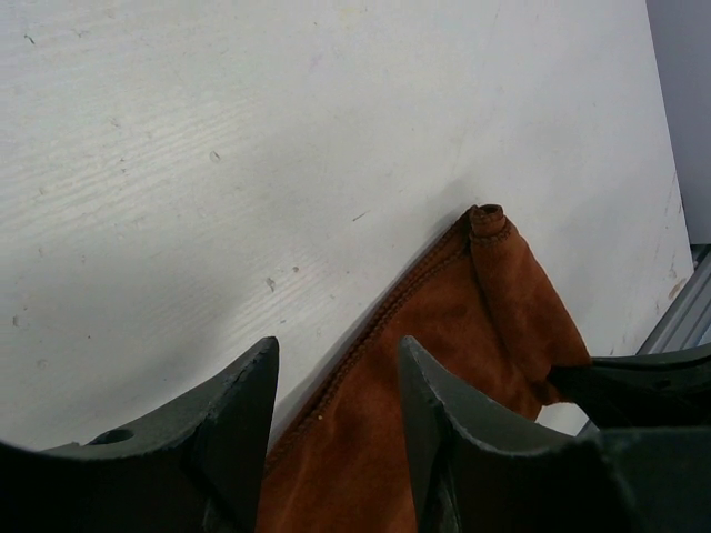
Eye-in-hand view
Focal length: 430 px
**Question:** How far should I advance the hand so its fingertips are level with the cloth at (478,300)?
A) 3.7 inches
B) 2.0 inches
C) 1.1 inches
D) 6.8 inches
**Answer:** A

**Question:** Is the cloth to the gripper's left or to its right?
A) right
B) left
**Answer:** A

